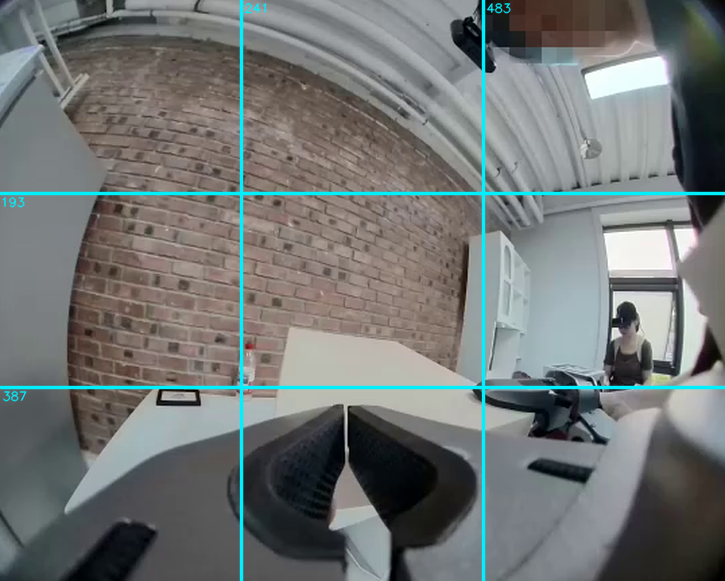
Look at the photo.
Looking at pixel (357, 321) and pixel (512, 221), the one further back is pixel (512, 221).
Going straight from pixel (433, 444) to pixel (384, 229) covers 113.8 cm.
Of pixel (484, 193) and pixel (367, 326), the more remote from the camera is pixel (484, 193).
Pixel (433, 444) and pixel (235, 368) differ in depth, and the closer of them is pixel (433, 444).
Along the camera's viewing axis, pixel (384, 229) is 112.4 cm out.
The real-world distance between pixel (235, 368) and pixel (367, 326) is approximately 64.8 cm.
